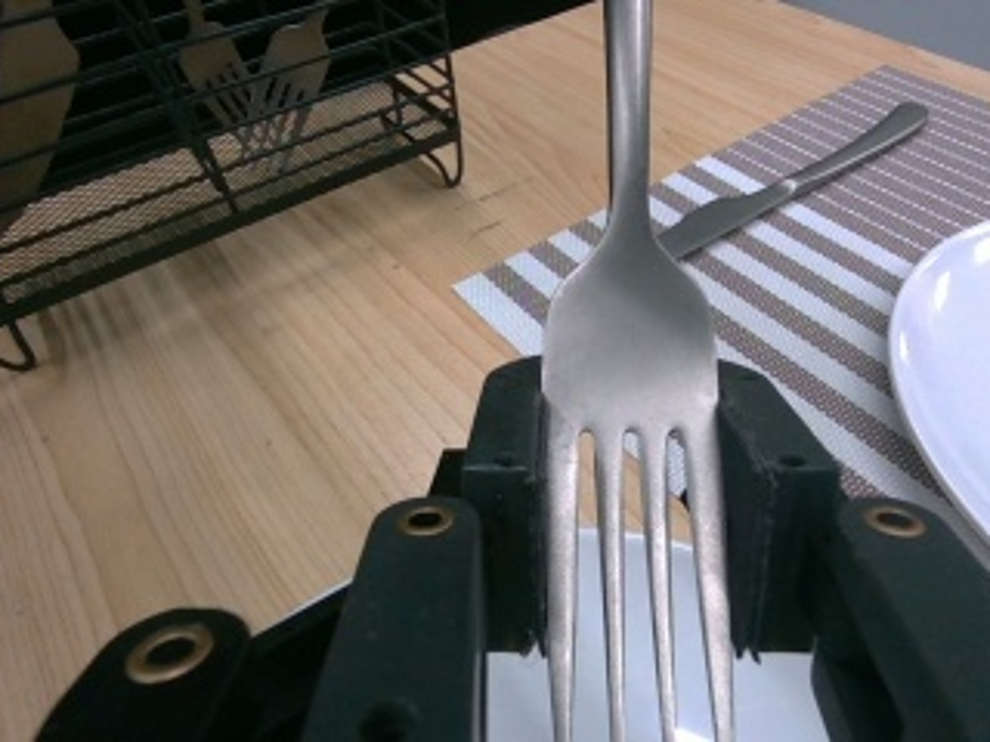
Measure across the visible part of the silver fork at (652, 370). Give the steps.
Physical span ≈ 2.5 cm
Opposite edges: (542, 373), (715, 369)
Span in pixels = √((715 − 542)² + (373 − 369)²) = 173 px
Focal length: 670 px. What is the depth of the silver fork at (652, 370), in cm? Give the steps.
Depth = focal length × physical span ÷ span in pixels = 670 × 2.5 ÷ 173 = 9.7 cm
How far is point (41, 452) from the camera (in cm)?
22.4
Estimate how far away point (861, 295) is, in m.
0.258
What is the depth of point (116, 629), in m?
0.183
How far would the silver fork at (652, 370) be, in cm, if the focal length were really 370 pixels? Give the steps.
Depth = focal length × physical span ÷ span in pixels = 370 × 2.5 ÷ 173 = 5.3 cm
